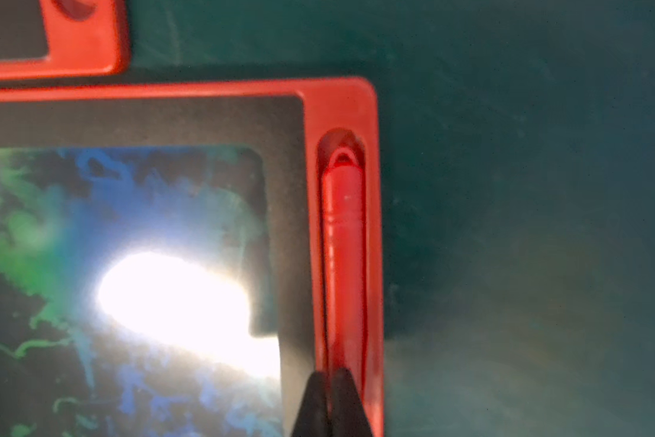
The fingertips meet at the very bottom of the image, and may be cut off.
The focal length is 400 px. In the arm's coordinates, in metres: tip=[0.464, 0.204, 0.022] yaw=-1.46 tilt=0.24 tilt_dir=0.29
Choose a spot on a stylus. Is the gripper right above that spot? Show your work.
Stylus: pixel (343, 258)
Going straight down, the gripper lands at: (324, 386)
Gap right in the picture ≈ 0.005 m
Gap up in the picture ≈ 0.036 m
Picture right, in the arm's axes = (cos(yaw), sin(yaw)) = (cos(-1.46), sin(-1.46)) = (0.111, -0.994)
Picture up, in the arm's axes = (-sin(yaw), cos(yaw)) = (0.994, 0.111)
Move = gap right × picture right + gap up × picture up = 0.005 × (0.111, -0.994) + 0.036 × (0.994, 0.111) = (0.036, -0.001) m
New position = tip + move = (0.464, 0.204) + (0.036, -0.001) = (0.500, 0.203) m
Length of the move = √(0.036² + (-0.001)²) = 0.036 m
Lined up (within 0.02 m)? 0.036 ≥ 0.02, so no
